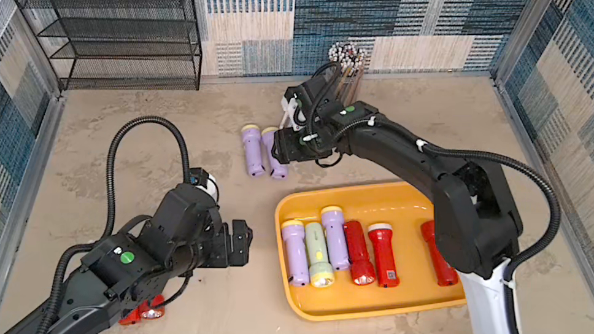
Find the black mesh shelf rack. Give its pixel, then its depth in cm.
(103, 16), 111.0 cm
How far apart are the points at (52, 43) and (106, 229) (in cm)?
72.4
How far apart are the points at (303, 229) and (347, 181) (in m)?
0.17
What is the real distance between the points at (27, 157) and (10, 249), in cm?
23.5
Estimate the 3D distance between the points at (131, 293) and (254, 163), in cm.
52.9
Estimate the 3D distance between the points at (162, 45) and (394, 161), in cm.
72.7
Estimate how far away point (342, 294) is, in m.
0.88
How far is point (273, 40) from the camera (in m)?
1.18
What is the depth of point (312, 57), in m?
1.22
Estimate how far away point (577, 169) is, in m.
0.98
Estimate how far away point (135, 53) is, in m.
1.19
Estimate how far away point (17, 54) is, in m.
1.09
